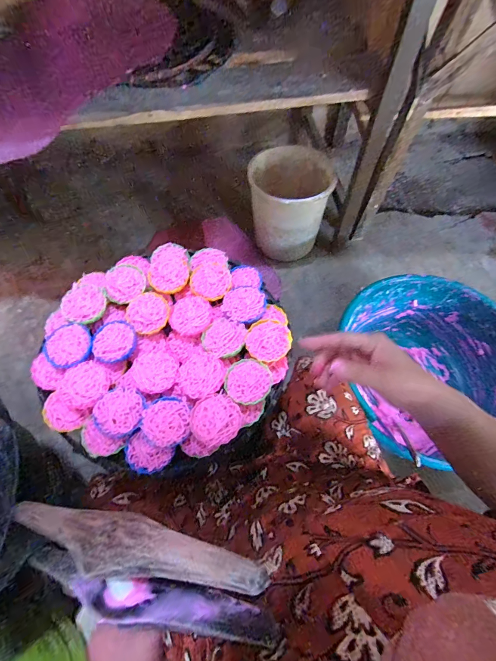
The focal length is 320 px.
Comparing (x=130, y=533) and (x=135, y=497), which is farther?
(x=135, y=497)

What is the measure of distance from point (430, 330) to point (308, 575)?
0.768 metres

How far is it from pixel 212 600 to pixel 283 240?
0.823m

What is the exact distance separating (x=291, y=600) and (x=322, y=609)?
1.15 inches

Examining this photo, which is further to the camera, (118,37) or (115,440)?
(118,37)

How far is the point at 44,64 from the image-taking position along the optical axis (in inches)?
30.72

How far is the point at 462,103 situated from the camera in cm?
116.3

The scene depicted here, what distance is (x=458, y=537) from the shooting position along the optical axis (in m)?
0.245

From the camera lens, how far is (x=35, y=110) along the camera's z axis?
79.7 cm

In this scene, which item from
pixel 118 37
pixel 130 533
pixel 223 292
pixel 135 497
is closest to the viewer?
pixel 130 533

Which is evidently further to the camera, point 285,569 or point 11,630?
point 11,630

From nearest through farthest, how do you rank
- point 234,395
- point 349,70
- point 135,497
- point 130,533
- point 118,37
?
point 130,533
point 234,395
point 135,497
point 349,70
point 118,37

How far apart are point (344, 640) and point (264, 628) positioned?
0.070 m

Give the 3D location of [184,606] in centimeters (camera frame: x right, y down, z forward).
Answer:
(-5.8, 24.8, 28.5)

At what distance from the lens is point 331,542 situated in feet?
0.939

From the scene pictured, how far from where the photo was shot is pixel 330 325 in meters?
0.938

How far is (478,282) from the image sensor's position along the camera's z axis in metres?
0.988

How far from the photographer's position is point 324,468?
0.519m

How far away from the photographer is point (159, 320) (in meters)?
0.455

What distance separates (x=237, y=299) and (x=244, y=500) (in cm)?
34.2

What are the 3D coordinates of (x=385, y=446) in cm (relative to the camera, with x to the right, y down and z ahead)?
(26.6, 22.5, 61.5)

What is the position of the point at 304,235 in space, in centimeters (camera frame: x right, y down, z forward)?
(16.0, -27.0, 91.9)

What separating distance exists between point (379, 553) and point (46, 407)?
1.346ft
